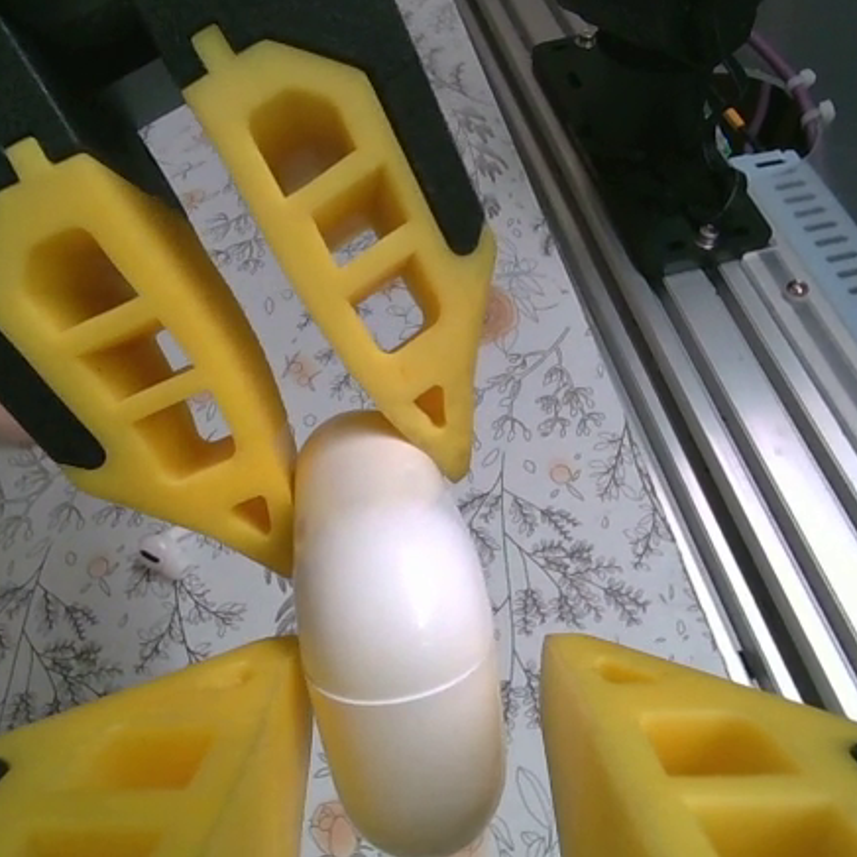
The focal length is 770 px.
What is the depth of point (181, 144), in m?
0.48
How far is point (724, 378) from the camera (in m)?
0.36
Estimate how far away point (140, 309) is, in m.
0.09
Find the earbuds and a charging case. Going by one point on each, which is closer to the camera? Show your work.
Earbuds: at (162, 553), depth ≈ 31.3 cm
Charging case: at (386, 645), depth ≈ 7.6 cm
Compare the depths: 7.6 < 31.3
Answer: charging case
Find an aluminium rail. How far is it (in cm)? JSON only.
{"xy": [722, 409], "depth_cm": 35.1}
